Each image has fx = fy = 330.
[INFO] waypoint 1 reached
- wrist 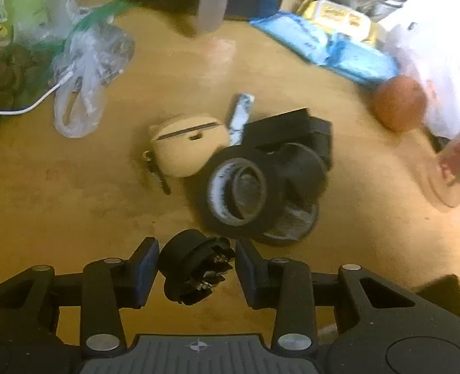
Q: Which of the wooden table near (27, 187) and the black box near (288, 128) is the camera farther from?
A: black box
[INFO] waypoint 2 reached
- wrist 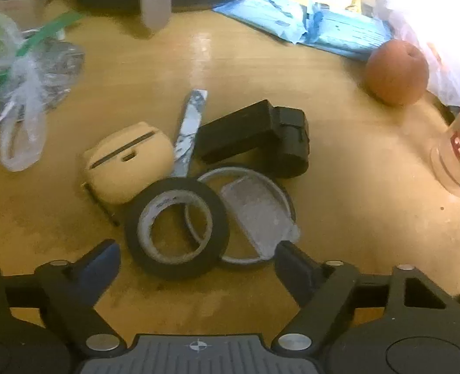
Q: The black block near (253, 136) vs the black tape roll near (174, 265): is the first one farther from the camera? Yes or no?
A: Yes
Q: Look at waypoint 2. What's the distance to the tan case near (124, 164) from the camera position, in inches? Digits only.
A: 8.6
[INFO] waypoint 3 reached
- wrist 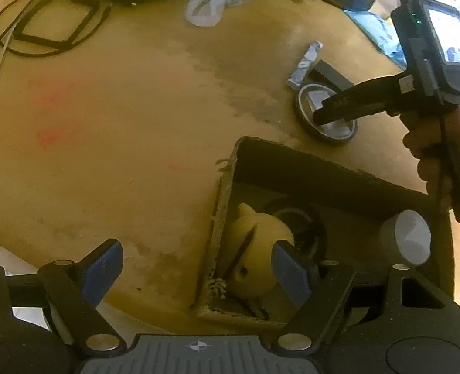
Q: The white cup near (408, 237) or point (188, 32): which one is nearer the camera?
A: white cup near (408, 237)
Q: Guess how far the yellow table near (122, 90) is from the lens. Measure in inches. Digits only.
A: 12.5
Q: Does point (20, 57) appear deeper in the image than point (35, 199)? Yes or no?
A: Yes
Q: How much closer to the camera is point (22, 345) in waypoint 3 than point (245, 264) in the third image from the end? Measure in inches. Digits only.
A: 2.6
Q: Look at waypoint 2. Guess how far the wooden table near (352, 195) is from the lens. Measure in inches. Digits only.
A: 10.9
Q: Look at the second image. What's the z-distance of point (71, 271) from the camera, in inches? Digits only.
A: 4.1
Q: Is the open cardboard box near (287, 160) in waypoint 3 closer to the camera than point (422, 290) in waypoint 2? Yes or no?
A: No
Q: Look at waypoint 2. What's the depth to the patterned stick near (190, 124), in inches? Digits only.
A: 11.1
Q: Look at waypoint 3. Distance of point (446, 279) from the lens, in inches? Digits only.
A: 9.8
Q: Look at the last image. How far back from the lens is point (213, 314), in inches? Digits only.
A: 7.8
